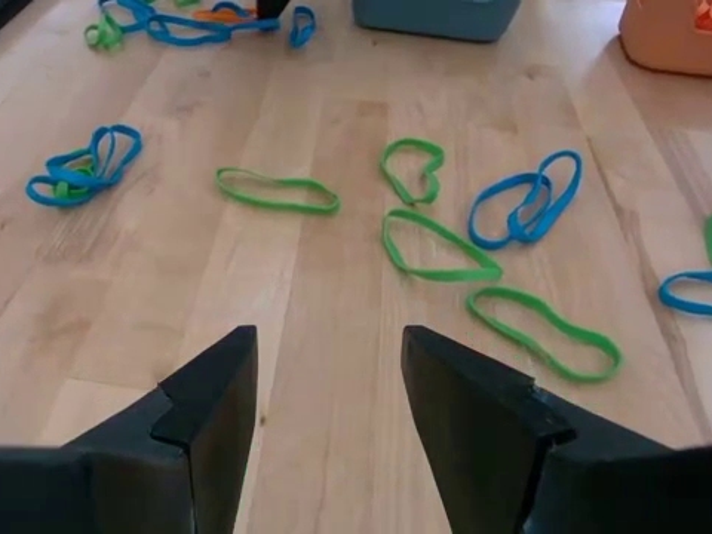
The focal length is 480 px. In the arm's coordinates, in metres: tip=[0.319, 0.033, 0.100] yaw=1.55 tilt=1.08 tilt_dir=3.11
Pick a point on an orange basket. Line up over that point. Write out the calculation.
Orange basket: pixel (684, 36)
Where the gripper would land: (308, 500)
Gap right in the image ≈ 0.295 m
Gap up in the image ≈ 0.320 m
Image right, in the arm's axes = (cos(yaw), sin(yaw)) = (cos(1.55), sin(1.55)) = (0.021, 1.000)
Image up, in the arm's axes = (-sin(yaw), cos(yaw)) = (-1.000, 0.021)
Move = gap right × image right + gap up × image up = 0.295 × (0.021, 1.000) + 0.320 × (-1.000, 0.021) = (-0.314, 0.302) m
New position = tip + move = (0.319, 0.033) + (-0.314, 0.302) = (0.005, 0.335) m
Distance to move = √((-0.314)² + 0.302²) = 0.436 m
Lined up already (within 0.02 m)? 0.436 ≥ 0.02, so no
